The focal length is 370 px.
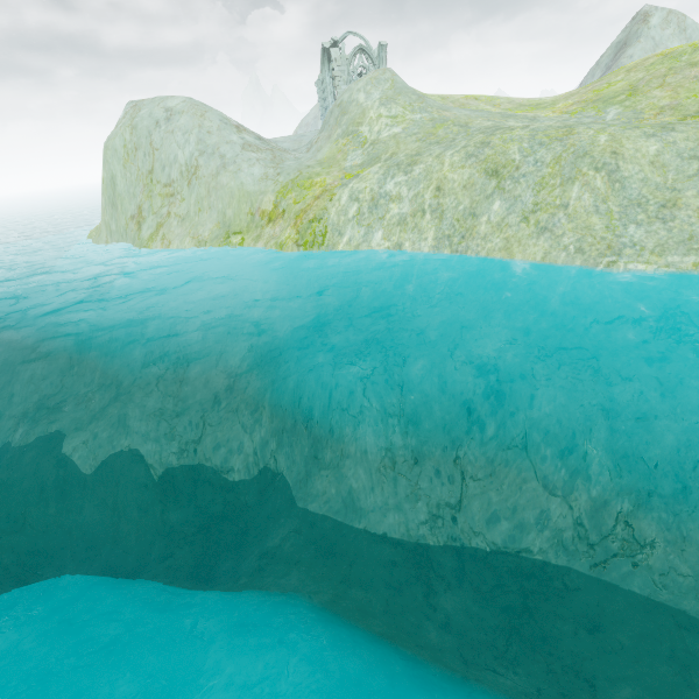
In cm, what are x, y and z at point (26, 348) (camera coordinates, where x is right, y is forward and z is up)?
(-2034, 2361, 8)

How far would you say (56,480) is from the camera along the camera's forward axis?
627 inches

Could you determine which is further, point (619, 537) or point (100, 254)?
point (100, 254)

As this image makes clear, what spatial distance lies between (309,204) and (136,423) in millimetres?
12784

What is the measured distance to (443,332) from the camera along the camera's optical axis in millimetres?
12601

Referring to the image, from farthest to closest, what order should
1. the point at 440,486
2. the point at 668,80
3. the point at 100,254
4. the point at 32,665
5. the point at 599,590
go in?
the point at 100,254 → the point at 668,80 → the point at 440,486 → the point at 599,590 → the point at 32,665

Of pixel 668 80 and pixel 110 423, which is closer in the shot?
pixel 110 423

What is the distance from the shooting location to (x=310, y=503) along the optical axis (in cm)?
1252

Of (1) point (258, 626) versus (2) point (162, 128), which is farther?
(2) point (162, 128)

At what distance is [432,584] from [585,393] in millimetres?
6488

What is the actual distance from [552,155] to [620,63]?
49.5 metres

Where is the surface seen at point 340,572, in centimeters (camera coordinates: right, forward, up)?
(-23, 1024, -602)

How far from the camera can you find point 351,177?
710 inches

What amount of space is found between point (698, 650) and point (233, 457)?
14.1 metres

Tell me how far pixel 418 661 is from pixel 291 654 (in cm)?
280

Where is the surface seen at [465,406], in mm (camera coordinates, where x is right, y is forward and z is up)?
(3491, 11230, -1680)

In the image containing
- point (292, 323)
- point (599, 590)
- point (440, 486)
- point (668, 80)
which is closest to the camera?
point (599, 590)

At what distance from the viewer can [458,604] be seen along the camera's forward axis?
32.0 feet

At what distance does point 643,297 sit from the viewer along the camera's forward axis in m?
10.3

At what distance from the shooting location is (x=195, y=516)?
597 inches

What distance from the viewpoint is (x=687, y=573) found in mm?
8185

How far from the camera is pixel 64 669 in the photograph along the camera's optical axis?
4.97m

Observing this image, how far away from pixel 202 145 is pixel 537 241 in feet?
66.6
